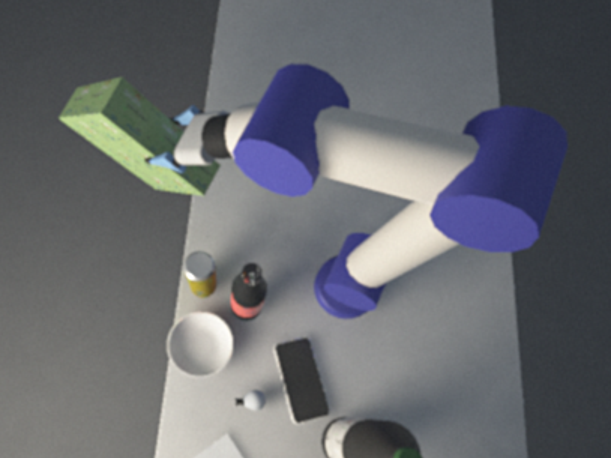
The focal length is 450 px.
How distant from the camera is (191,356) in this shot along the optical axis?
81.4 centimetres

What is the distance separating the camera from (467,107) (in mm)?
1126

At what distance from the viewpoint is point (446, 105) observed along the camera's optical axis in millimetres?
1120

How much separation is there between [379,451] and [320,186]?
56.8 centimetres

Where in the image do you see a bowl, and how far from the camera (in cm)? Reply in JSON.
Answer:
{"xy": [200, 344], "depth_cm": 82.5}

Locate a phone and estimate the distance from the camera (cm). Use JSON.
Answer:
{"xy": [302, 380], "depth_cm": 82.8}

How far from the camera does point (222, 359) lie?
2.657 ft

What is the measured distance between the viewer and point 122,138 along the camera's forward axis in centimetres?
65.1

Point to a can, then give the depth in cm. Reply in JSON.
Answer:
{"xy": [200, 274], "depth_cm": 74.4}

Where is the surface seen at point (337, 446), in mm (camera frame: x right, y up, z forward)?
(47, -335, 686)

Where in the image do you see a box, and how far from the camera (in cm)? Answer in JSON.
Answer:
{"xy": [134, 134], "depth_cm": 63.2}

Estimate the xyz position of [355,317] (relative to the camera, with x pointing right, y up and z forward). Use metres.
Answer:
(0.091, -0.171, 0.883)

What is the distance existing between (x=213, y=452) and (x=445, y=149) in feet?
2.061

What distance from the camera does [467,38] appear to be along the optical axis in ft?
3.948

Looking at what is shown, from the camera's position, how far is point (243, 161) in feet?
1.641

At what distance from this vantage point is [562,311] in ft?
5.493
